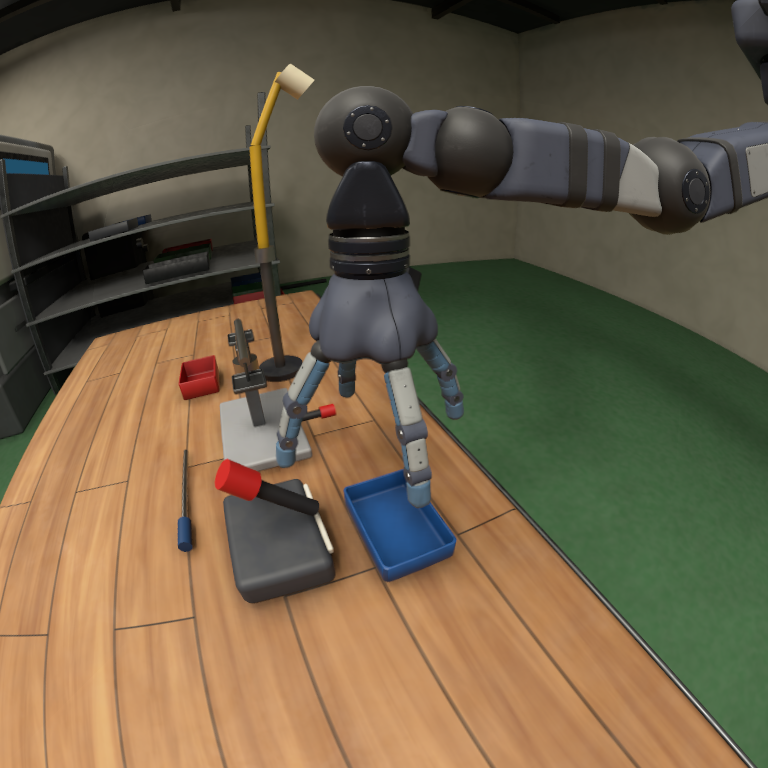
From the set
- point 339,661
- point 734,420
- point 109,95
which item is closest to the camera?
point 339,661

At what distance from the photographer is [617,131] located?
348.2cm

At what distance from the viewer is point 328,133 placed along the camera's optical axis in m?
0.198

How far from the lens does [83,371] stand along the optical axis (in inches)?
36.61

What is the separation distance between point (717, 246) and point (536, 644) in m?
4.716

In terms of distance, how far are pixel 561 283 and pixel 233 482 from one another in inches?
213.37

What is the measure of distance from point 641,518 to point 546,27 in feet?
21.780

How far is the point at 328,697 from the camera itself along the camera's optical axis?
288 millimetres

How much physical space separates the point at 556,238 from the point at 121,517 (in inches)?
242.55

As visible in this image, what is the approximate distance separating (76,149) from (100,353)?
4270 millimetres

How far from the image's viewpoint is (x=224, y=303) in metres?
3.431

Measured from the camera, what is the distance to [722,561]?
1083mm

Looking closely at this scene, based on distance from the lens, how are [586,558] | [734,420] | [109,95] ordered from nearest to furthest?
[586,558], [734,420], [109,95]

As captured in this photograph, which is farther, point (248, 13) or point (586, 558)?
point (248, 13)

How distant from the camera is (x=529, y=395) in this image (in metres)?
2.345

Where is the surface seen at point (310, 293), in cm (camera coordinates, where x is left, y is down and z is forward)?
(29.0, -35.7, 143.9)

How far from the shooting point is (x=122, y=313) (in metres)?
3.487

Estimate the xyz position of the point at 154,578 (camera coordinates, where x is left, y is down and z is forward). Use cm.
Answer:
(31.0, 26.3, 39.5)

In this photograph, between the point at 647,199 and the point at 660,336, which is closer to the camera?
the point at 647,199

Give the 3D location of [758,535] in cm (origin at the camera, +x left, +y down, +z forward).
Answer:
(-192.0, 77.7, 112.5)

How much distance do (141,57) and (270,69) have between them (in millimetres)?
1689

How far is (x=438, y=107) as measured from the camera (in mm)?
4413

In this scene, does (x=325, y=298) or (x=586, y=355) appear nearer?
(x=325, y=298)
